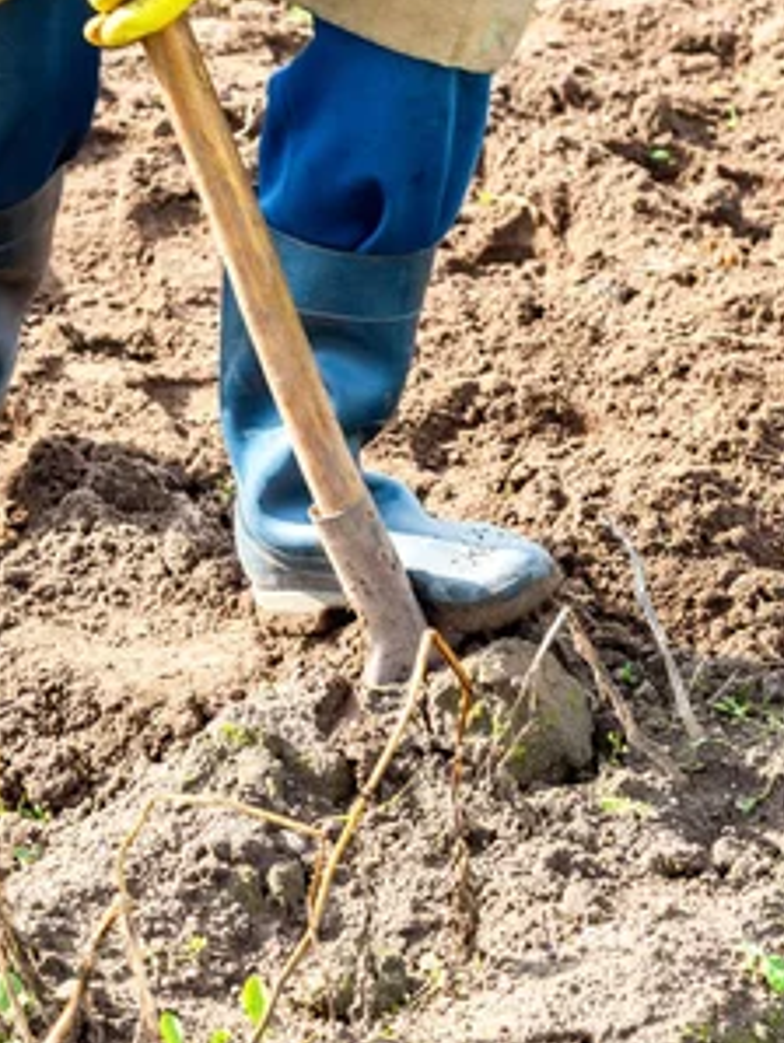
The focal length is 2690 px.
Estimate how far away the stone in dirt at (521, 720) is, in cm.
317.0
